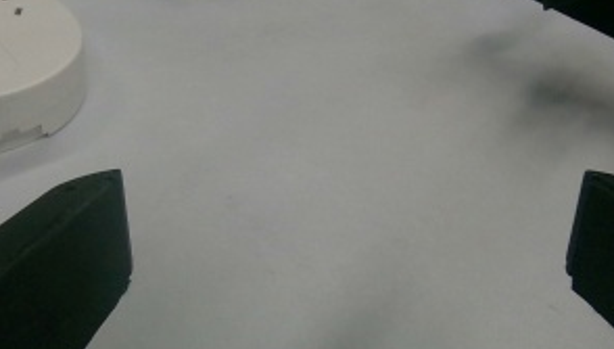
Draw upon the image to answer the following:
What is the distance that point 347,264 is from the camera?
0.195 meters

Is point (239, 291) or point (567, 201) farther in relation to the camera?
point (567, 201)

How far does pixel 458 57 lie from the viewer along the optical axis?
366mm

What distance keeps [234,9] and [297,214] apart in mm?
184

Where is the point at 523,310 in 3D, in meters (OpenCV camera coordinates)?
(0.096, 0.060, 0.203)

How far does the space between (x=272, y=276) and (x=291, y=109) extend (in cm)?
11.0

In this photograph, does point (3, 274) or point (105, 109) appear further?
point (105, 109)

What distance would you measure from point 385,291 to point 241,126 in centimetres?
11.0

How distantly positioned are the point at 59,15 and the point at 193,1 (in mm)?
124

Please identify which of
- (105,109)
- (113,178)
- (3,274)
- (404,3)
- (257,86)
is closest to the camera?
(3,274)

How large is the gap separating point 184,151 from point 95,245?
0.467 ft

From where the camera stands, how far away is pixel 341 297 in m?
0.183

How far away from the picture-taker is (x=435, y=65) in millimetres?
345

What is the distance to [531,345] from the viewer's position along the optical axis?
7.52 inches

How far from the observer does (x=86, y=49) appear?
24.5 cm

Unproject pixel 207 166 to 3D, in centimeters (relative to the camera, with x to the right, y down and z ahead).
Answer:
(-4.6, -0.4, 21.2)

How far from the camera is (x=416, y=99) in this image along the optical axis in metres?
0.304

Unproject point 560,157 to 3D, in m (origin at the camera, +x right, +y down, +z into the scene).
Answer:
(0.170, -0.011, 0.302)

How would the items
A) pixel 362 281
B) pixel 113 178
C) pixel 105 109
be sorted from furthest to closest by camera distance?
pixel 105 109
pixel 362 281
pixel 113 178

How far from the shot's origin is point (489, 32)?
16.61 inches

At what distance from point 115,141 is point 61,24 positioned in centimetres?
5.7

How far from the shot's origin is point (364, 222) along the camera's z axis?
214mm
